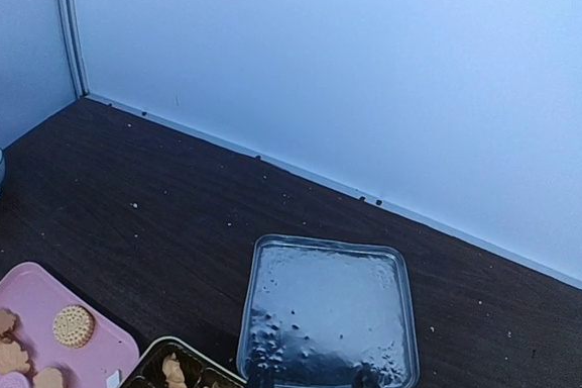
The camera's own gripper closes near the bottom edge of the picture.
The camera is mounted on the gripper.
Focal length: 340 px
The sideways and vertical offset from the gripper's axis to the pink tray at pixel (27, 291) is 33.4cm left and 13.2cm down.
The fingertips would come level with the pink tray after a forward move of 16.9cm.
